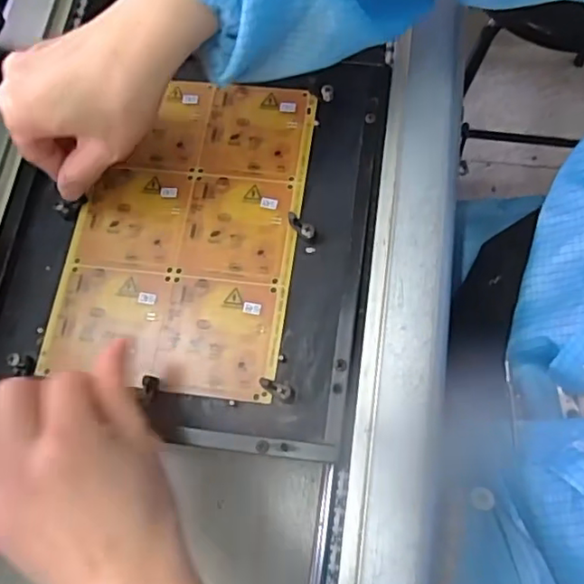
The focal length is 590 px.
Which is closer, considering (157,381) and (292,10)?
(292,10)

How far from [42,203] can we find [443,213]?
260mm

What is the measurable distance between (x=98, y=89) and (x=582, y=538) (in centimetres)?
32.0

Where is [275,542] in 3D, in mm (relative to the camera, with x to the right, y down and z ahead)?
(-13, 204, 485)

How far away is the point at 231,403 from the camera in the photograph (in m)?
0.34

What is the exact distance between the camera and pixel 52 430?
0.26m

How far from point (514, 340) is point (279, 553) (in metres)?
0.27

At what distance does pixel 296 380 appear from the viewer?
1.135ft

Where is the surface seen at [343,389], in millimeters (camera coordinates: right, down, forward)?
(29, 55, 332)

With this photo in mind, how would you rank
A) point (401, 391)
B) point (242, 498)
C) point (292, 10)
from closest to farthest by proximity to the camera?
point (292, 10)
point (401, 391)
point (242, 498)

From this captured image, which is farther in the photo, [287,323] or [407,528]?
[287,323]

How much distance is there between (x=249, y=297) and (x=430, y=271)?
0.11 metres

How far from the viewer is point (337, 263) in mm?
364

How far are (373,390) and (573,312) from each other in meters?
0.12

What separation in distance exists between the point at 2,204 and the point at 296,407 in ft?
0.77

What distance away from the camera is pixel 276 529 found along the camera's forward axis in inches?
19.33

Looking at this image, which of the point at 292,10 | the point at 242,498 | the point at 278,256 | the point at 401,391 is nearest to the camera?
the point at 292,10

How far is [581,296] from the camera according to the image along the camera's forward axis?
30.9 cm

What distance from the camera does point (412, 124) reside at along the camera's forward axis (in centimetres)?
36.7

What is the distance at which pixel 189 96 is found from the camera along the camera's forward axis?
0.41 m

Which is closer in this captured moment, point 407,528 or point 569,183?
point 407,528

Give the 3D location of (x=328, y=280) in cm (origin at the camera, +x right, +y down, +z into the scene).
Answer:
(2.3, -0.7, 36.1)

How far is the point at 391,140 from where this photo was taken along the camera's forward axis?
387 mm
